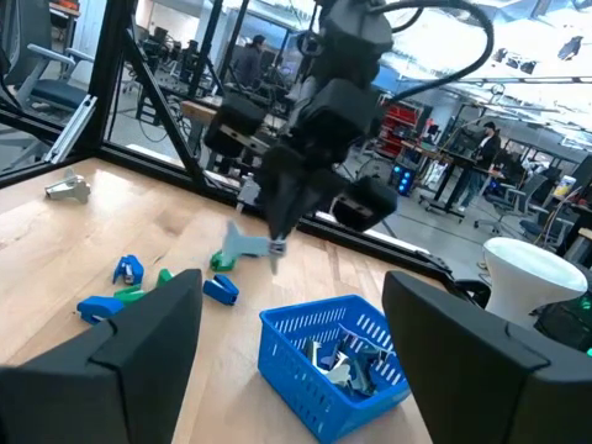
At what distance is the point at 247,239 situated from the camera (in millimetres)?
586

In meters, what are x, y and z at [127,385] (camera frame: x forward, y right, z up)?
(0.059, -0.026, -0.025)

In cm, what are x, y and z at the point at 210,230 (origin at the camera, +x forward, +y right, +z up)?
(62.3, -13.6, -1.2)

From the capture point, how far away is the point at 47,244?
41.6 cm

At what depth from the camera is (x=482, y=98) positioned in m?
4.650

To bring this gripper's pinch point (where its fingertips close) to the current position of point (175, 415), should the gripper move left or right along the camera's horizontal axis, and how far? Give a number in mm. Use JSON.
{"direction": "left", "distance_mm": 27}

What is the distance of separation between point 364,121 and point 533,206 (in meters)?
4.649

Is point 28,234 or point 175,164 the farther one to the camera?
point 175,164

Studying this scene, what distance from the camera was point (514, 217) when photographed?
14.962 feet

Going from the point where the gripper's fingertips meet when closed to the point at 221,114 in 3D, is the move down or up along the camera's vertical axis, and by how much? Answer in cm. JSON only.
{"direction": "up", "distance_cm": 11.2}

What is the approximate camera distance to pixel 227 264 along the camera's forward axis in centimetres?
51.4

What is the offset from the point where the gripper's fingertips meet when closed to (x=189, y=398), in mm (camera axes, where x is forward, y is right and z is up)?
(200, -85, -121)

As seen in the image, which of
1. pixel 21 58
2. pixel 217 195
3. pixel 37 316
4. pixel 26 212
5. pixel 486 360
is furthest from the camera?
pixel 21 58

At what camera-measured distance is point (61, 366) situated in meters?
0.055

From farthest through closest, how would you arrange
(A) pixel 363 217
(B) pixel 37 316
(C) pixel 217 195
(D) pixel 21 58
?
(D) pixel 21 58 → (C) pixel 217 195 → (A) pixel 363 217 → (B) pixel 37 316

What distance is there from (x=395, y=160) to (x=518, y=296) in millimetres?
4450

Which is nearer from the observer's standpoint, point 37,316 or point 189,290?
point 189,290

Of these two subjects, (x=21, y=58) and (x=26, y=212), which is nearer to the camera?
(x=26, y=212)

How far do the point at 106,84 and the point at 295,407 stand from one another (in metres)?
0.655

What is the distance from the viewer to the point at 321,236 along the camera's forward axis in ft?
2.590

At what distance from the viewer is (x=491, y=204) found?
468.7cm

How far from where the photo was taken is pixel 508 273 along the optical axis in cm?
40.7

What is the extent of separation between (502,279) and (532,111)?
16.183 ft

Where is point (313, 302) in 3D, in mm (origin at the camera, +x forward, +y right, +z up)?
(395, 16, -79)

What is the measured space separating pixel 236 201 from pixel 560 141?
191.79 inches

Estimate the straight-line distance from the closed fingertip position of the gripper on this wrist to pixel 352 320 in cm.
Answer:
34.7

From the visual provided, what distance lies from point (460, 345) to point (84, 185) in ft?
1.873
